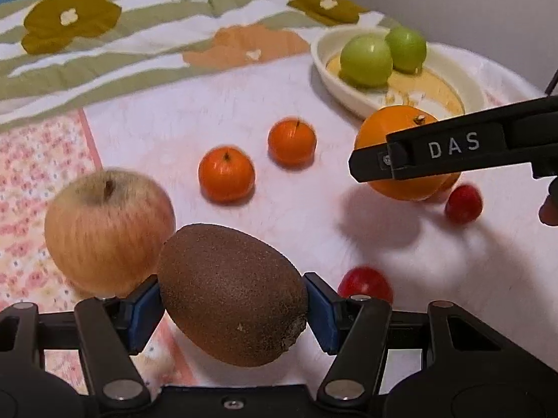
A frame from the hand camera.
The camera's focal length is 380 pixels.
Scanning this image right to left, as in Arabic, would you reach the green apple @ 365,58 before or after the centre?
Before
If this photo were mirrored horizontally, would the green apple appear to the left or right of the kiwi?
Left
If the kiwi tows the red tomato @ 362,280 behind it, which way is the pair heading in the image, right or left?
Left
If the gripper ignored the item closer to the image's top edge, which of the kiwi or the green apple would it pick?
The kiwi
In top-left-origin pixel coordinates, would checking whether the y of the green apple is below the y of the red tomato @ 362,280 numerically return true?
Yes
